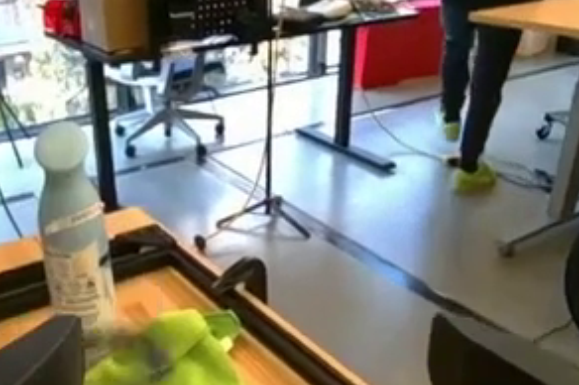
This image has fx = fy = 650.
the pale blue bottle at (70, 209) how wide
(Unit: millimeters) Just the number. 56
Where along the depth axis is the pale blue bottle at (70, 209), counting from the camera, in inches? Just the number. 21.5
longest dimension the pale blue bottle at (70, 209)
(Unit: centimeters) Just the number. 18.8
